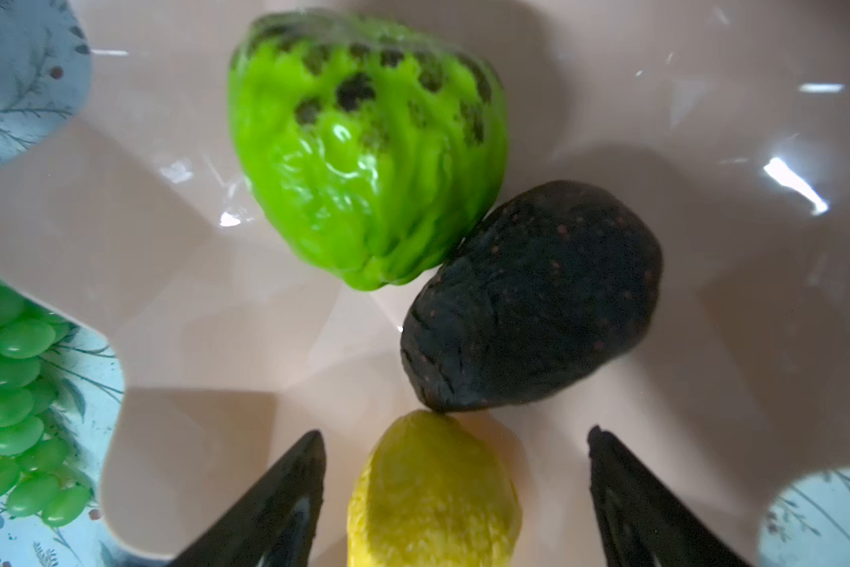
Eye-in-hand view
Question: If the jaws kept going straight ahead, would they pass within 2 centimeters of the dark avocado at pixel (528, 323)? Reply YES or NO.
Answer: NO

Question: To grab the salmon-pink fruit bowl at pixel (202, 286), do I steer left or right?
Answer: left

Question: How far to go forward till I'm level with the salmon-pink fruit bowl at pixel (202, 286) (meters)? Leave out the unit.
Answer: 0.046

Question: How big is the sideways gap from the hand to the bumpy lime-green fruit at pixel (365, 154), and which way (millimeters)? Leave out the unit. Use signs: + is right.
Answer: -19

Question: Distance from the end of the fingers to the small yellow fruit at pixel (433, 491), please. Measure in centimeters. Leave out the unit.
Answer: 1.2

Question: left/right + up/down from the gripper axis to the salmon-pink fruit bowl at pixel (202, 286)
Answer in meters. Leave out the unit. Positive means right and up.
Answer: [-0.097, 0.023]

